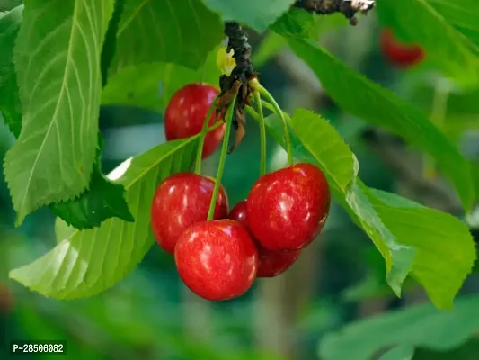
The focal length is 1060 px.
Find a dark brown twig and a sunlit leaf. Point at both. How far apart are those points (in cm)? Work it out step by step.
Dark brown twig: pixel (236, 79), depth ~ 27.6 cm
Sunlit leaf: pixel (112, 236), depth ~ 29.8 cm
Offset across the image ~ 5.4 cm
Depth offset = 29.8 - 27.6 = 2.2 cm
Distance = sqrt(offset across the image**2 + depth offset**2) = sqrt(5.4**2 + 2.2**2) = 5.8 cm
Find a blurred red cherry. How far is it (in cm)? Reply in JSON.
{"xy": [399, 50], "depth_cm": 54.2}
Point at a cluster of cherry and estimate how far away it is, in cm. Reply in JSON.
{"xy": [235, 229], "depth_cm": 26.4}
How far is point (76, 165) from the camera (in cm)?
24.6
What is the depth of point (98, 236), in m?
0.30
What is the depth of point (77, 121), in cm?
24.7
